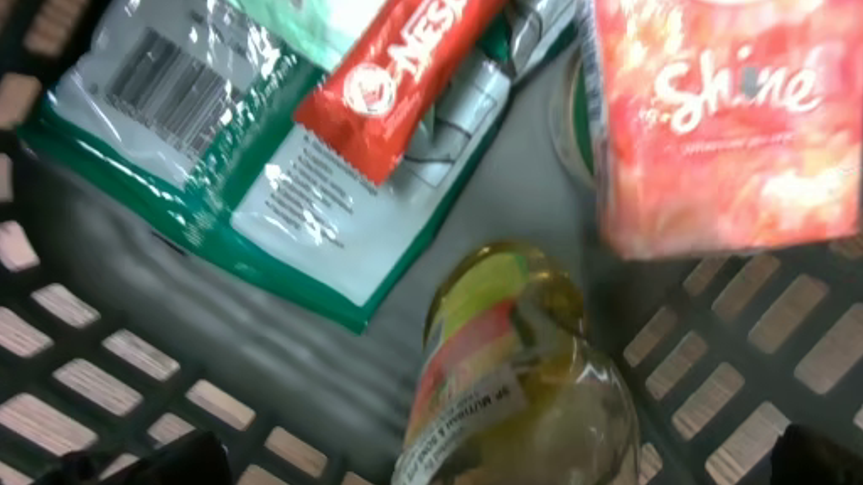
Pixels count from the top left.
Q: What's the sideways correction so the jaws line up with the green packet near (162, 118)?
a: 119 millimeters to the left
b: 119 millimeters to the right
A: a
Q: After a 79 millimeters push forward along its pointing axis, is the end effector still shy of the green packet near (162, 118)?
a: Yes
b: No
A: a
